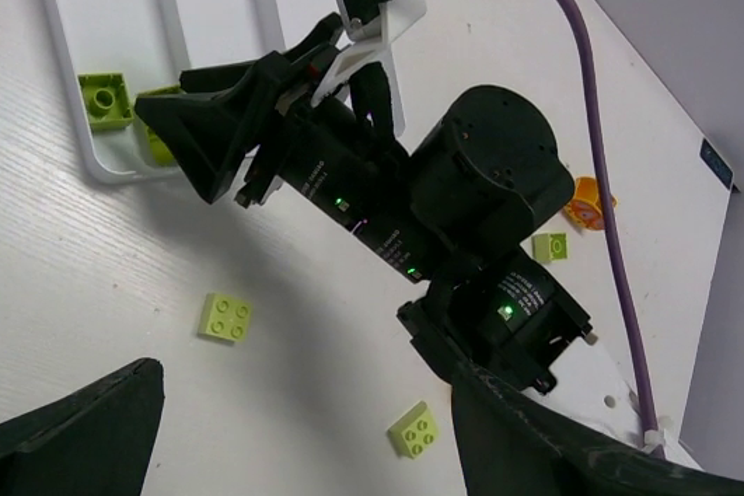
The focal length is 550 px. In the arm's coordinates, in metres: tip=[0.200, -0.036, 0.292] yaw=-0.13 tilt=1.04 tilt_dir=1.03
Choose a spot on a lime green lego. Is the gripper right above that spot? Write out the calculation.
Lime green lego: pixel (414, 432)
Going straight down, the gripper lands at: (97, 343)
Error right in the image ~ 0.273 m
Error up in the image ~ -0.088 m
Image right, in the arm's axes = (cos(yaw), sin(yaw)) = (cos(-0.13), sin(-0.13)) = (0.992, -0.130)
Image up, in the arm's axes = (-sin(yaw), cos(yaw)) = (0.130, 0.992)
Move = error right * image right + error up * image up = 0.273 * (0.992, -0.130) + (-0.088) * (0.130, 0.992) = (0.259, -0.123) m
Goal = tip + move = (0.200, -0.036) + (0.259, -0.123) = (0.459, -0.159) m
Distance to move = sqrt(0.259**2 + (-0.123)**2) = 0.287 m
Lined up (within 0.02 m)? 0.287 >= 0.02, so no
